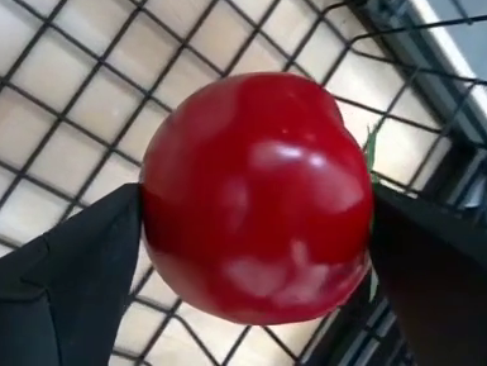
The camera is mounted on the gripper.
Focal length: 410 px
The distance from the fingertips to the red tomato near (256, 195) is 2.3cm.
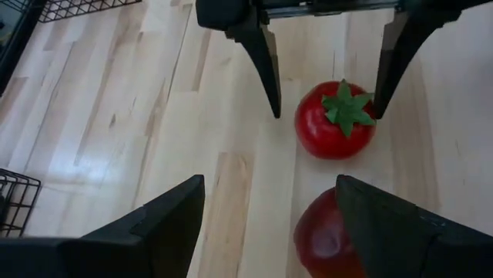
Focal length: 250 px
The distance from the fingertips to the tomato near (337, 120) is 11.0cm.
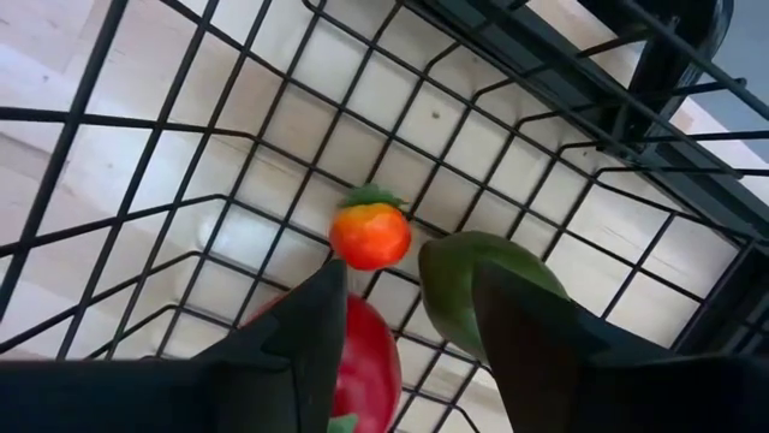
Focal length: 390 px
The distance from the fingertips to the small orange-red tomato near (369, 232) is 4.9cm.
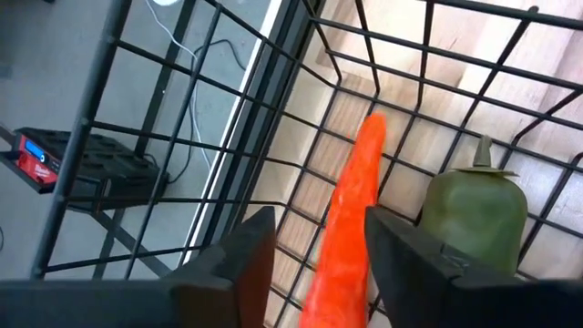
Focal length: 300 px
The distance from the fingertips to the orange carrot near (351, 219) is 4.3cm.
